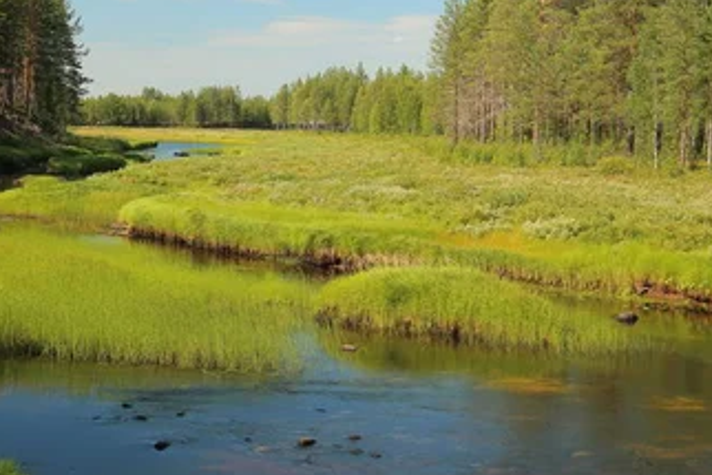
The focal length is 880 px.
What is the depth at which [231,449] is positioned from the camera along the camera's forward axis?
17.9m

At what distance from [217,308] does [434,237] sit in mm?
17510

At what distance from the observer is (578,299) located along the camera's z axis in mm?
34370

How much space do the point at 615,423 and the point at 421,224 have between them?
2582 centimetres

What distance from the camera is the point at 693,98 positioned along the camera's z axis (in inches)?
2790

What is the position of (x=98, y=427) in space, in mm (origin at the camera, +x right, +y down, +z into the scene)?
(-5599, 4144, 18764)

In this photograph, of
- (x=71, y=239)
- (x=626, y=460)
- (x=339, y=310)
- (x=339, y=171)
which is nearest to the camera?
(x=626, y=460)

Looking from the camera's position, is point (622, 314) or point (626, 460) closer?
point (626, 460)

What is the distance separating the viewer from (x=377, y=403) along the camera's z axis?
70.9 feet

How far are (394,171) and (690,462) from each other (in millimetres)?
61363

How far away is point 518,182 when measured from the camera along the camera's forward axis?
64.1 meters

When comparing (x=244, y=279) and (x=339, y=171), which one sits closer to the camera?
(x=244, y=279)

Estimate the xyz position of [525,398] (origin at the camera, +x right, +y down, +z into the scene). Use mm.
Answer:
(4106, 3966, 22483)

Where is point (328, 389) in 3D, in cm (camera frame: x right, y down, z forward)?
(-73, 384, 2237)

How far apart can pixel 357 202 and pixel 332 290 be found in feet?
79.5

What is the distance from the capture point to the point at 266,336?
83.7 feet

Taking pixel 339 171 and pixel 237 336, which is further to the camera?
pixel 339 171

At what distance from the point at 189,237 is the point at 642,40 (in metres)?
49.1

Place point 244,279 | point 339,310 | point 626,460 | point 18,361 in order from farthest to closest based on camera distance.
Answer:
point 244,279
point 339,310
point 18,361
point 626,460

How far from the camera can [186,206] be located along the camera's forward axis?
4850 cm

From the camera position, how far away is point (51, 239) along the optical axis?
40.6 metres

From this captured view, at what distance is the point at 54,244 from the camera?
3787 centimetres

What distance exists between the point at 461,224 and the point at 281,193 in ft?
50.6
